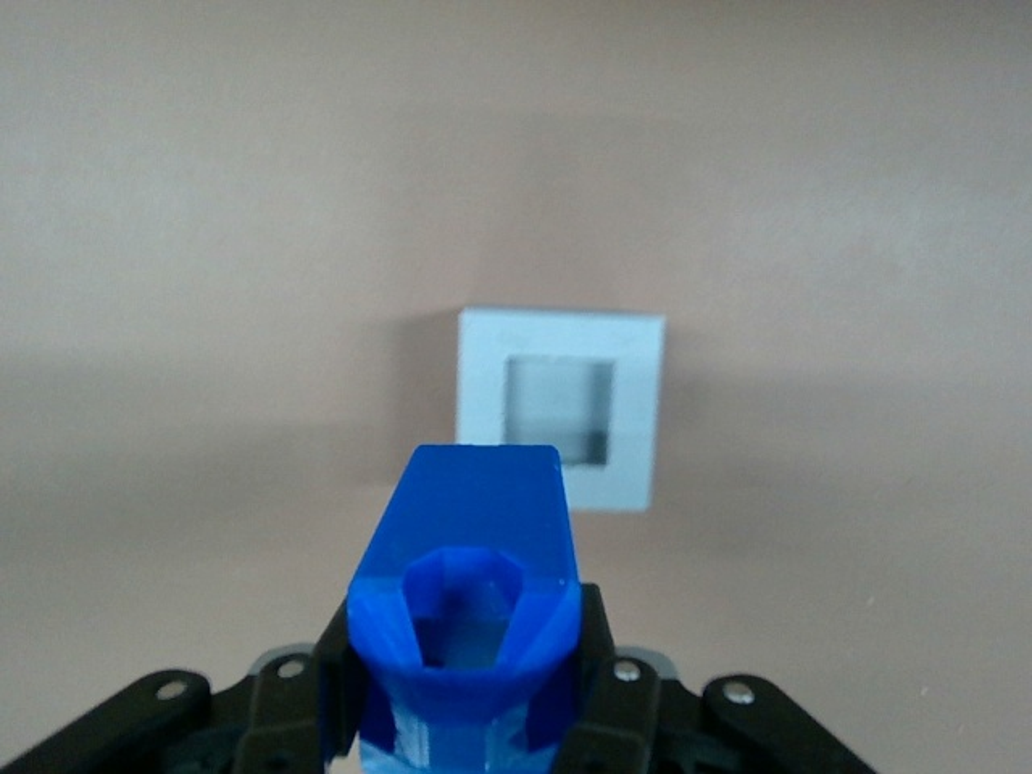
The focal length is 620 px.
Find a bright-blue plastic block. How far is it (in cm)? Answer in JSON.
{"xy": [463, 595], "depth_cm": 13.8}
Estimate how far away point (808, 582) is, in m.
0.39
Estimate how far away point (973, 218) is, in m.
0.36
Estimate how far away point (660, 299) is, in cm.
35.6
